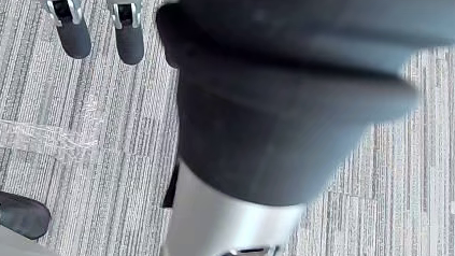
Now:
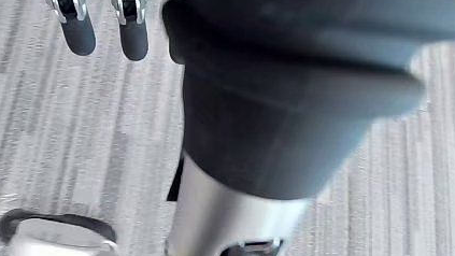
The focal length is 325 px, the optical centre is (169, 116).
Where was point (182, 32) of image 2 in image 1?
on the gripper
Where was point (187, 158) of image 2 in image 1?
on the gripper
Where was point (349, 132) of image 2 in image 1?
on the gripper
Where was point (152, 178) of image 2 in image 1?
hidden
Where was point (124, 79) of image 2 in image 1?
hidden
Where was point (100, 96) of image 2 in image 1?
hidden
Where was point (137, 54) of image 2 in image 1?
on the gripper
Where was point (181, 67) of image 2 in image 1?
hidden
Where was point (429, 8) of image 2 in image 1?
on the gripper
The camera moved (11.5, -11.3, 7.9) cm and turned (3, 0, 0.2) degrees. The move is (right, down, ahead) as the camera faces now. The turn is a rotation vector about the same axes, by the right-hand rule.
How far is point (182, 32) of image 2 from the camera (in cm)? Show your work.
Match in image 1: it moves with the camera, so can't triangulate
Depth by eye ≈ 6.2 cm
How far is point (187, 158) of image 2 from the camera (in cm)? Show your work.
Match in image 1: it moves with the camera, so can't triangulate
Depth by eye ≈ 7.9 cm
